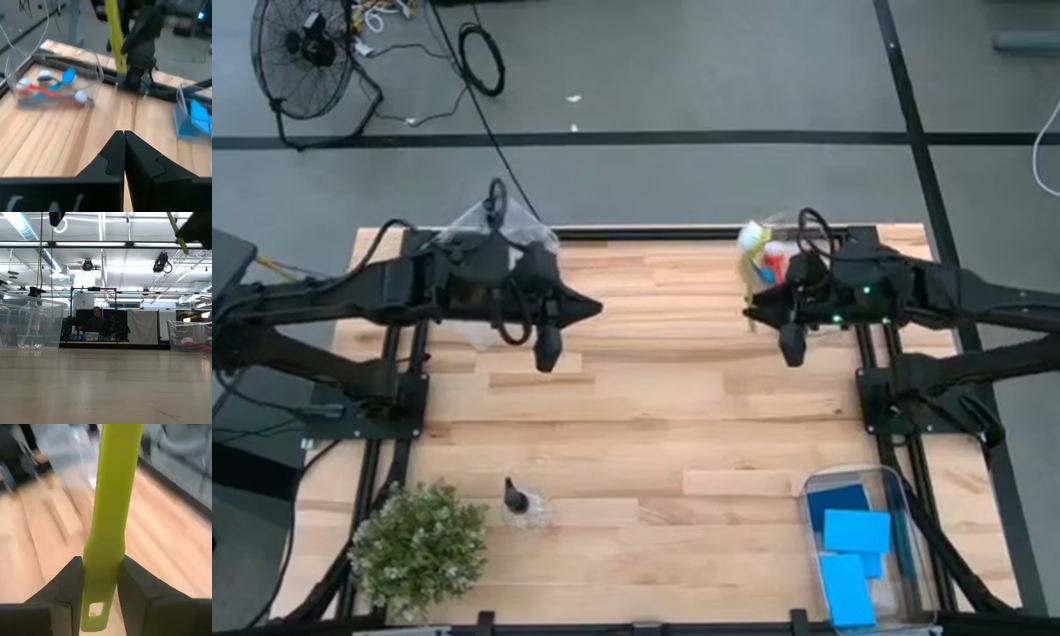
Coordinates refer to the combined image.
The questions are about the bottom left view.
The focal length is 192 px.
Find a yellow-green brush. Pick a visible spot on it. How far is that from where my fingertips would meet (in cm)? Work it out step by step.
Where the fingertips would meet: pixel (99, 563), depth ≈ 10.9 cm
Yellow-green brush: pixel (110, 506), depth ≈ 8.0 cm
Ahead = object depth − fingertip depth = 8.0 − 10.9 = -2.9 cm
Right of the fingertips ≈ 0.2 cm
Down from the fingertips ≈ -2.9 cm
Total distance = √(ahead² + right² + down²) = √((-2.9)² + 0.2² + (-2.9)²) = 4.1 cm
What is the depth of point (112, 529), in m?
0.084
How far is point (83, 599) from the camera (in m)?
0.105
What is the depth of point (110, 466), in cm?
7.3
